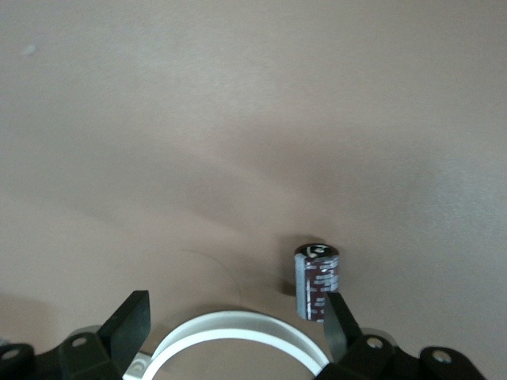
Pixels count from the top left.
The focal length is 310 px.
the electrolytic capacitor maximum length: 2in.
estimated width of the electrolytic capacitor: 1in.
